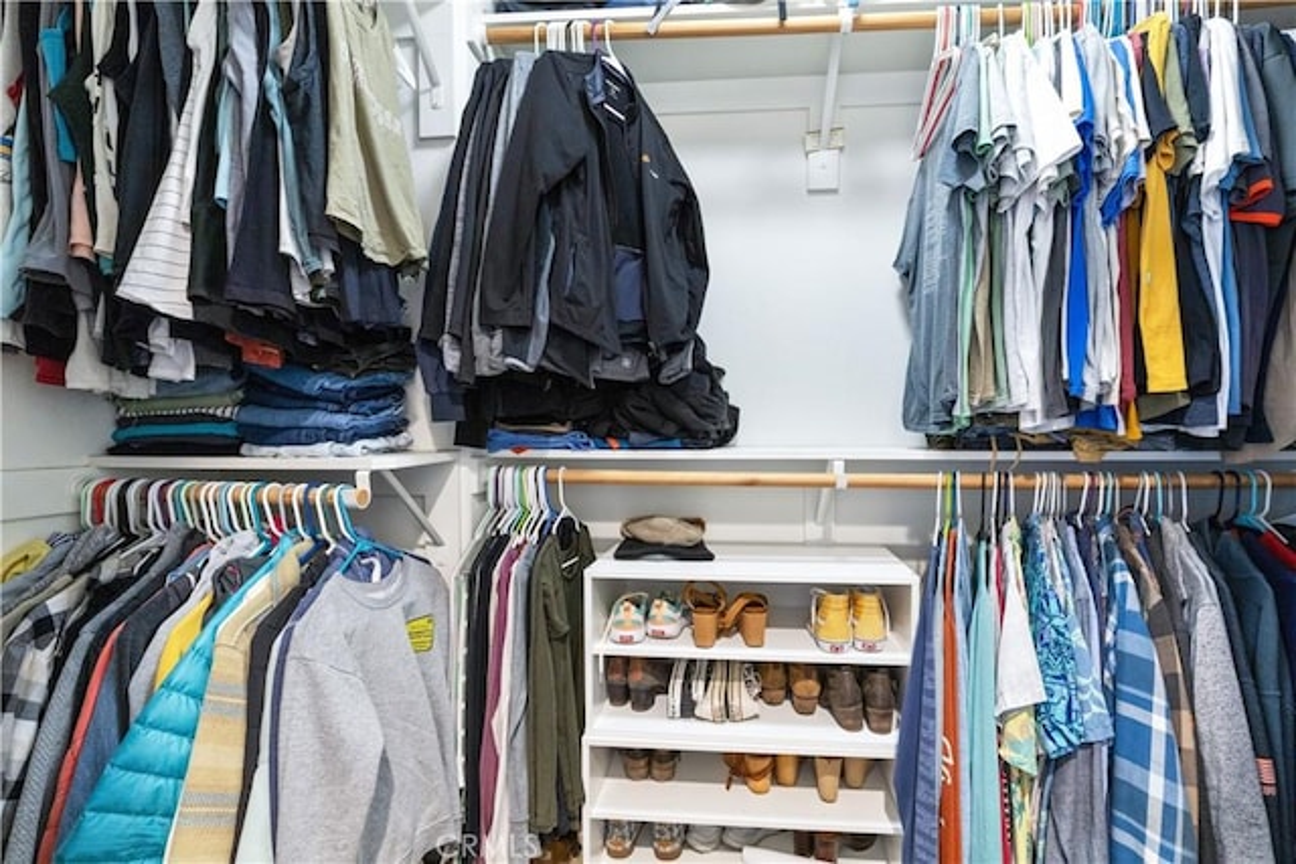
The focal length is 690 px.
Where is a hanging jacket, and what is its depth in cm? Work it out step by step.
Position in the image: (594, 217)
Endpoints: (553, 51), (659, 379)
Size in pixels = √((659 − 553)² + (379 − 51)²) = 345 px
Real size ≈ 73.6 cm
Distance from the camera = focal length × real size ÷ size in pixels = 690 × 73.6 ÷ 345 = 147.2 cm
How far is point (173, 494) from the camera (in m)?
1.521
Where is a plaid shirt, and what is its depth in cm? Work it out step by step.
Position in the image: (1167, 666)
Endpoints: (1122, 525), (1199, 822)
Size in pixels = √((1199 − 1122)² + (822 − 525)²) = 307 px
Real size ≈ 63.2 cm
Distance from the camera = focal length × real size ÷ size in pixels = 690 × 63.2 ÷ 307 = 142.0 cm
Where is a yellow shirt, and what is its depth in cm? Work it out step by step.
Position in the image: (1159, 247)
Endpoints: (1159, 13), (1163, 389)
Size in pixels = √((1163 − 1159)² + (389 − 13)²) = 376 px
Real size ≈ 75.4 cm
Distance from the camera = focal length × real size ÷ size in pixels = 690 × 75.4 ÷ 376 = 138.4 cm
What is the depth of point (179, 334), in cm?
139.4
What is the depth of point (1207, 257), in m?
1.375
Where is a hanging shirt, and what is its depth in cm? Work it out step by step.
Position in the image: (1051, 650)
Endpoints: (1033, 516), (1066, 753)
Size in pixels = √((1066 − 1033)² + (753 − 516)²) = 239 px
Real size ≈ 49.6 cm
Distance from the camera = focal length × real size ÷ size in pixels = 690 × 49.6 ÷ 239 = 143.2 cm
